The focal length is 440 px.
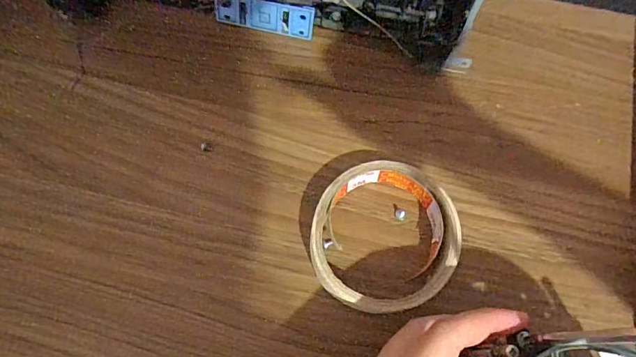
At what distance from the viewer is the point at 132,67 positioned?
31.7 cm

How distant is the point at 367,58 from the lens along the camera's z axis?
1.050 feet

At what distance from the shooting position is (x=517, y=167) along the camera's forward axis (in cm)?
29.8

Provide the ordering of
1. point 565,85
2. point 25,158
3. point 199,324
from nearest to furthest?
point 199,324 < point 25,158 < point 565,85

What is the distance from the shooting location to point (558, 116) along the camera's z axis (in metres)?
0.31

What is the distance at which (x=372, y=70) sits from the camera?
1.041ft

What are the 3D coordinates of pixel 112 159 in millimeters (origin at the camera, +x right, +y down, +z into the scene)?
(-137, -13, 291)

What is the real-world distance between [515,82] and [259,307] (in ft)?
0.80

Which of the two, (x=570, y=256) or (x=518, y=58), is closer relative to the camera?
(x=570, y=256)

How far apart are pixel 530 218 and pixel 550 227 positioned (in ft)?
0.05

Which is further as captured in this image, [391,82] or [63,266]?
[391,82]

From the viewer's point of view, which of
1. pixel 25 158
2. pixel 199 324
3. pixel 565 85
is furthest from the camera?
pixel 565 85

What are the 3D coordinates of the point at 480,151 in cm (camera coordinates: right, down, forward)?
(11.2, -1.8, 30.1)

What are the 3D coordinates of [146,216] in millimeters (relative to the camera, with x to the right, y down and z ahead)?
(-109, 24, 279)

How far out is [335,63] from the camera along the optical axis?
1.054 feet

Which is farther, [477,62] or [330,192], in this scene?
[477,62]

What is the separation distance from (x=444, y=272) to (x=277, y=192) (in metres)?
0.11

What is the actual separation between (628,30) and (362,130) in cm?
23.5

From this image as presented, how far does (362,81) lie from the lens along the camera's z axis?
12.42 inches

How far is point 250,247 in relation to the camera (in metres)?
0.27

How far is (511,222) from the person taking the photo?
0.28 m

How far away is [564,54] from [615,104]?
5.3 centimetres

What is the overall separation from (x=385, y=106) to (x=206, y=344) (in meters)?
0.19
